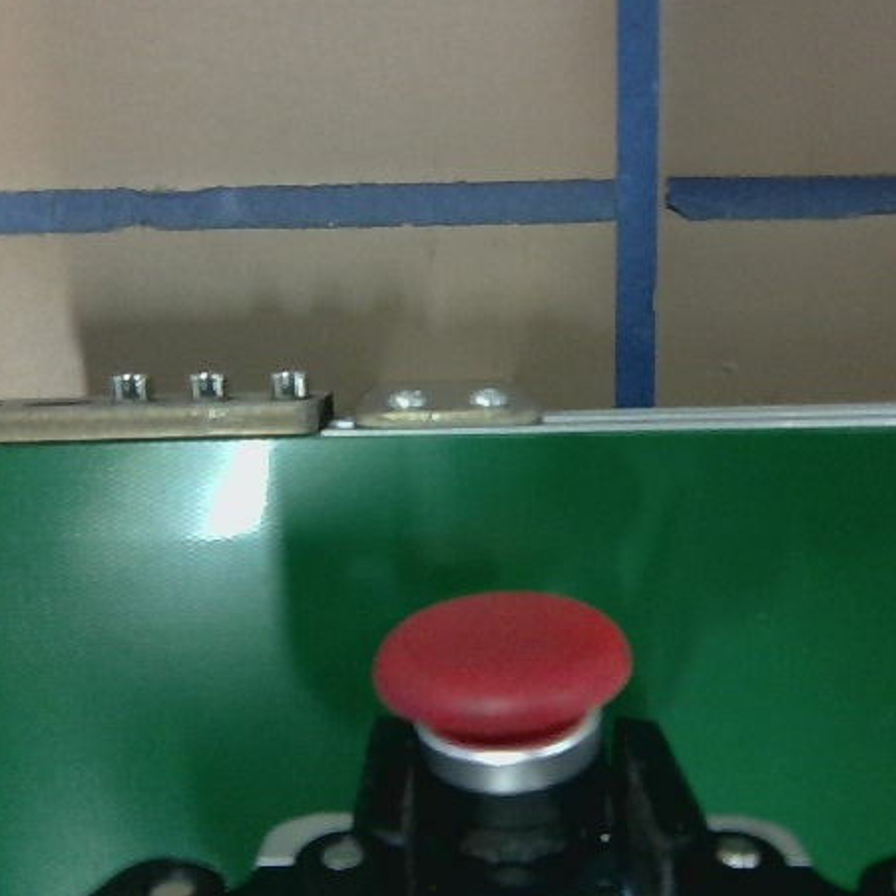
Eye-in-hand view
From where the picture was taken, the red button seen at 506,668 is about 144 millimetres away.
In the wrist camera image, pointing straight at the red button seen at 506,668 requires the gripper to move up.
The left/right gap between the gripper fingers and the red button seen at 506,668 measures 5 millimetres left.
